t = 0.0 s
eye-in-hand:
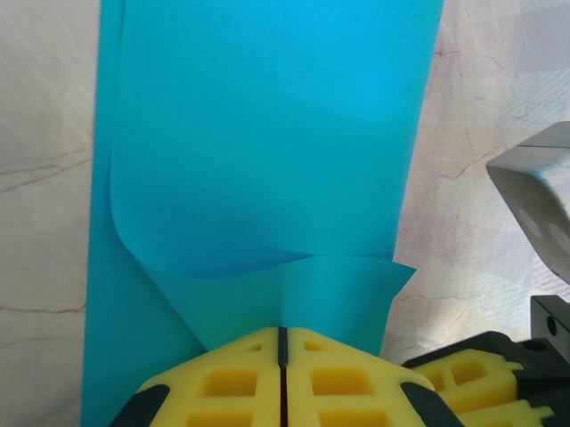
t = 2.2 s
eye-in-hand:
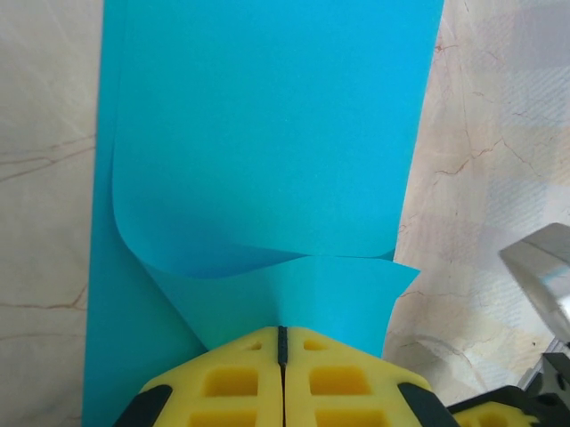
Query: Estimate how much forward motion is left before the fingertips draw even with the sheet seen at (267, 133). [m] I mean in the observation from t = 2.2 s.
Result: Roughly 0.01 m.
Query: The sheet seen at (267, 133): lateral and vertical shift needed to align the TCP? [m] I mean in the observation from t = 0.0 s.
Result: Just 0.00 m to the left and 0.05 m up.
